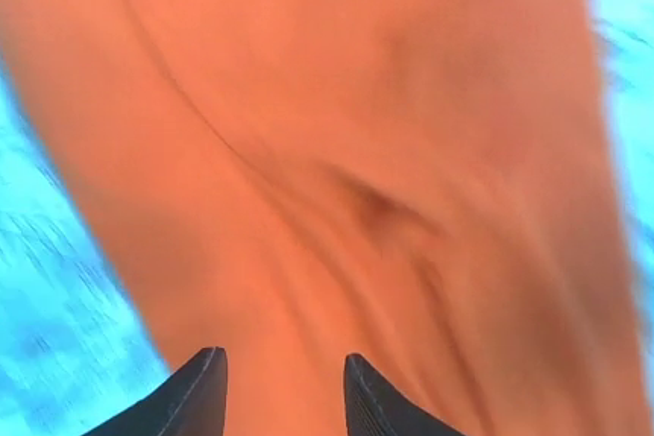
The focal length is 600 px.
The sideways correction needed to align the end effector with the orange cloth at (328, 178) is 1.7 centimetres to the right.
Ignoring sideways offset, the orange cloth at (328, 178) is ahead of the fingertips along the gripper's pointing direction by 9.5 centimetres.
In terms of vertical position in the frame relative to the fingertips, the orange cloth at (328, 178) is further up.
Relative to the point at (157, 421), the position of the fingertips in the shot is higher.
